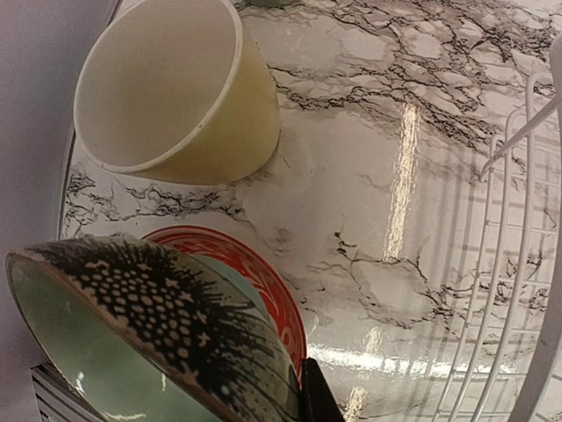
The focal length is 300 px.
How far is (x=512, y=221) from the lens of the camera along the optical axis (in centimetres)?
15.3

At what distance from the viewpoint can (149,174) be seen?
98 millimetres

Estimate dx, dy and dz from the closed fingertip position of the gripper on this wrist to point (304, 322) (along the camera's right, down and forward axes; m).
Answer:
(0.010, 0.014, 0.087)

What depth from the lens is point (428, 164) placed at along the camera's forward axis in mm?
167

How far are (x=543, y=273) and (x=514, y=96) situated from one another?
12.4 centimetres

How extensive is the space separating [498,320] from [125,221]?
281 mm

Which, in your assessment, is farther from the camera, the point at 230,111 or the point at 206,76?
the point at 206,76

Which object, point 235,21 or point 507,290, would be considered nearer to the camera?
point 235,21

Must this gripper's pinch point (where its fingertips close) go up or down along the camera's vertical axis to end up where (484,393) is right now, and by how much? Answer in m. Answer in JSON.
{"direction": "down", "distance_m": 0.018}

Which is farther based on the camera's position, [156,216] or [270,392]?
[156,216]

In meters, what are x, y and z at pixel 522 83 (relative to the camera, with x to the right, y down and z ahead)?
(0.170, -0.096, 0.151)

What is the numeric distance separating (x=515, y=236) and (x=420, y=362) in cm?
10.3

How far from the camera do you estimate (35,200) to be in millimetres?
236

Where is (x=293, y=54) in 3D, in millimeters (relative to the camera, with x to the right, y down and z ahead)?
(5, -112, 186)

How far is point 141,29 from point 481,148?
0.667 ft

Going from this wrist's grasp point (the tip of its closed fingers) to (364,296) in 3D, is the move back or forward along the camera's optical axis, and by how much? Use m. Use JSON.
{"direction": "forward", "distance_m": 0.080}

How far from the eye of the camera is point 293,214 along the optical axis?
18.3 centimetres

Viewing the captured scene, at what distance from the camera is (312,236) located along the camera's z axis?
0.180 metres

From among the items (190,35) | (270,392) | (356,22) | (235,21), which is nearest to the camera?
(270,392)

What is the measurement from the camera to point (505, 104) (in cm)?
15.5

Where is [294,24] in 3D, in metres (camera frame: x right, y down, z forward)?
(0.006, -0.141, 0.186)

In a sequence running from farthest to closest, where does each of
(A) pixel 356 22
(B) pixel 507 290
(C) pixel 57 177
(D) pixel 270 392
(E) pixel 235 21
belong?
1. (C) pixel 57 177
2. (A) pixel 356 22
3. (B) pixel 507 290
4. (E) pixel 235 21
5. (D) pixel 270 392

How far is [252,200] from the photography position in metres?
0.189

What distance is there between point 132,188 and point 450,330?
0.249 metres

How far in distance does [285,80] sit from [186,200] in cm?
10.7

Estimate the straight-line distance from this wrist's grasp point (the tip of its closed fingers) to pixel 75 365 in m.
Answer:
0.094

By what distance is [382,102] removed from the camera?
6.81 inches
